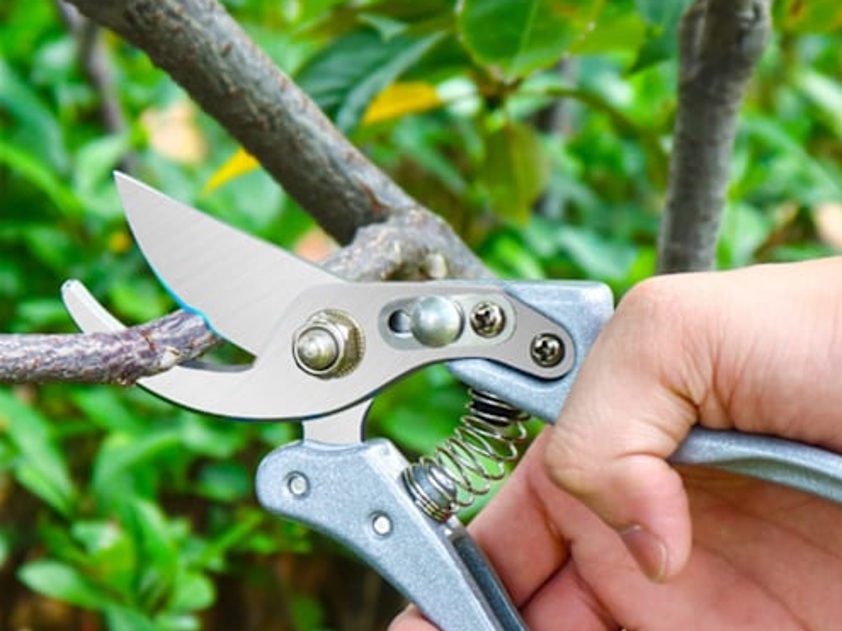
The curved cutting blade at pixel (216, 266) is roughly 2 centimeters across.
